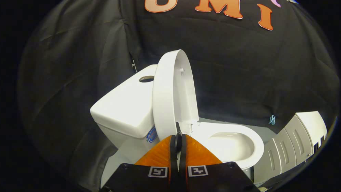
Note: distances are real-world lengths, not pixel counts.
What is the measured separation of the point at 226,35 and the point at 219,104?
0.780 m

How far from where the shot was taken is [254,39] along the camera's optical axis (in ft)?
2.004

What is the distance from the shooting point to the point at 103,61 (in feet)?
2.338

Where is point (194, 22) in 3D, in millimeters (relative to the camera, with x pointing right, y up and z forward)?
(178, 671, 682)

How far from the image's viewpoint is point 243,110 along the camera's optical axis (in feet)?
3.461

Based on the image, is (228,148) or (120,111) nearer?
(120,111)

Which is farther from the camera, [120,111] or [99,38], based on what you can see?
[99,38]

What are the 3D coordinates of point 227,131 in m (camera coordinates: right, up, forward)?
(0.312, -0.232, 0.532)

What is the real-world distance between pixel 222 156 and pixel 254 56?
3.036ft

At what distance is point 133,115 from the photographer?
19.7 centimetres

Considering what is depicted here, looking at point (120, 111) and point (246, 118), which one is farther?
point (246, 118)

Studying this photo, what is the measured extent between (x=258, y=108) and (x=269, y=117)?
0.987 ft

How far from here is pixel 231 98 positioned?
1.024 meters

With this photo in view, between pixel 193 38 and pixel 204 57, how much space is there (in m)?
0.211

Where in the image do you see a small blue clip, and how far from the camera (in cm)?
(272, 120), 90.3 cm

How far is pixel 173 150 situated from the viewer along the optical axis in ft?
0.330

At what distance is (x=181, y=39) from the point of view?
817mm

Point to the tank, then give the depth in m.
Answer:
(124, 108), 0.214 m

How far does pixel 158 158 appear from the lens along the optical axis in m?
0.088
